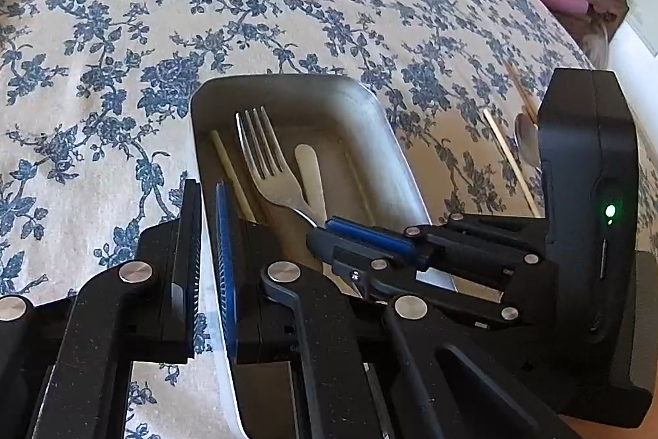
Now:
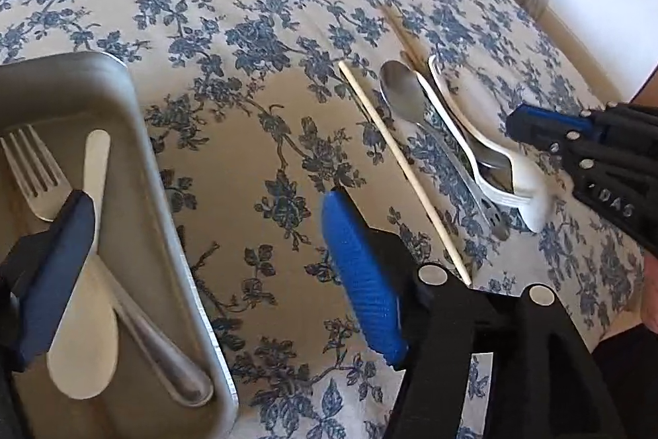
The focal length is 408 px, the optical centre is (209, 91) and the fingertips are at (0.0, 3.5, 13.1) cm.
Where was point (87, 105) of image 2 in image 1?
[312, 121]
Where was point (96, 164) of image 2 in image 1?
[313, 175]
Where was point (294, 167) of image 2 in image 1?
[462, 191]
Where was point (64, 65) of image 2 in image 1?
[315, 84]
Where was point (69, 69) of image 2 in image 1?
[317, 89]
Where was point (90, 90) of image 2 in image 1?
[322, 109]
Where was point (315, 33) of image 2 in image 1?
[464, 81]
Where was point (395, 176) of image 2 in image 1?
[523, 206]
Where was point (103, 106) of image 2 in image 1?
[326, 124]
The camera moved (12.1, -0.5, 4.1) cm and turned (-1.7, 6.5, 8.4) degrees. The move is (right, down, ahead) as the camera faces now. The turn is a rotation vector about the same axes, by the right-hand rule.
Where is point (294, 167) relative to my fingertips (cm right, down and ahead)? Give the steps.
Match in image 1: (462, 191)
Lens distortion: too large to triangulate
Estimated depth ≈ 24.8 cm
Right of the camera ≈ 5.3 cm
Down from the camera ≈ 4.8 cm
From the fingertips = (right, down, depth) − fingertips = (5.3, 4.8, 24.8) − (0.0, 3.5, 13.1) = (5.3, 1.3, 11.7) cm
Between the fingers? no
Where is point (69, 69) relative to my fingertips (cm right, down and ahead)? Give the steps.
Match in image 1: (317, 89)
Lens distortion: small
With the camera's turn undone = (317, 89) rotated by (1.7, -6.5, -8.4) degrees = (267, 65)
Shift in x = 267 − 69 = 198 px
Pixels from centre = 267 − 209 = 58 px
Depth = (focal length × move right − pixels from centre × move ahead) / shift = (408 × 12.1 − 58 × 4.1) / 198 = (4936.8 − 237.8) / 198 = 4699 / 198 = 23.7 cm
Right of the camera ≈ -8.5 cm
Down from the camera ≈ -1.3 cm
From the fingertips = (right, down, depth) − fingertips = (-8.5, -1.3, 23.7) − (0.0, 3.5, 13.1) = (-8.5, -4.8, 10.6) cm
Between the fingers? no
